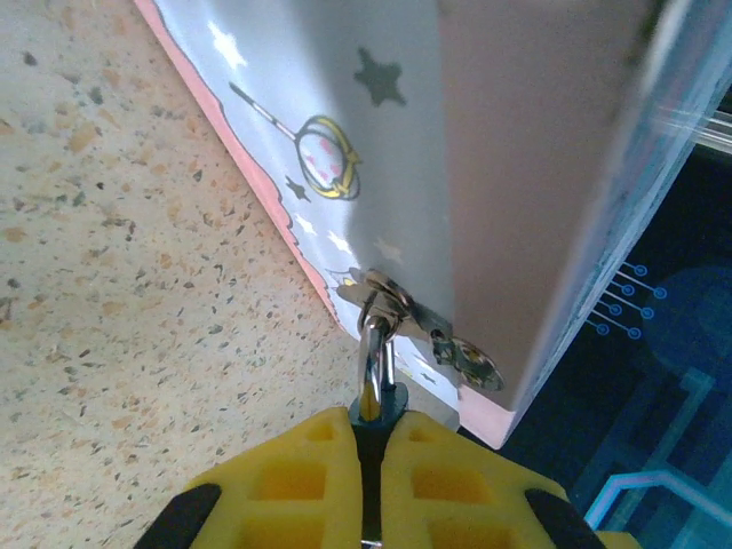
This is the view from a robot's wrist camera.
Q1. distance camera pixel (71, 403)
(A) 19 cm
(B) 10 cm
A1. B

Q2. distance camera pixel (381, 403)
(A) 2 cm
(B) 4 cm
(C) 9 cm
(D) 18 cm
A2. C

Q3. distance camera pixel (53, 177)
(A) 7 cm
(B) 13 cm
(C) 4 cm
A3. A

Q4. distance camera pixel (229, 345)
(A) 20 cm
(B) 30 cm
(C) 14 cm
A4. C

